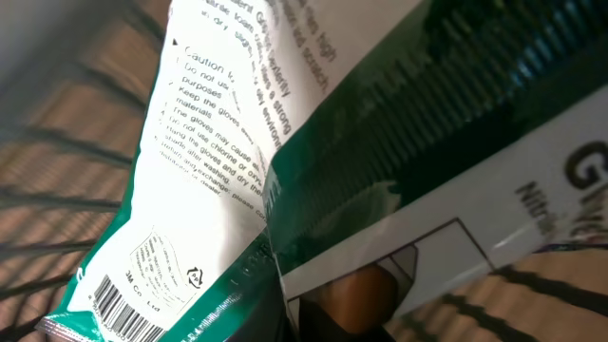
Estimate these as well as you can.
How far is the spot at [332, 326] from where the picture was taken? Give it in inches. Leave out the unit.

2.5

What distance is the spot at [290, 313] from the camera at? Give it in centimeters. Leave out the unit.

7.3

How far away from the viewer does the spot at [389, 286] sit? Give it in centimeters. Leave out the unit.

6.4

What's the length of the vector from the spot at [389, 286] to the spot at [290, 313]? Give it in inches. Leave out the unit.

1.0

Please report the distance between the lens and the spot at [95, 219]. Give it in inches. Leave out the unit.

8.4

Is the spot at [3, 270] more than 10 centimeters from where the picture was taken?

yes

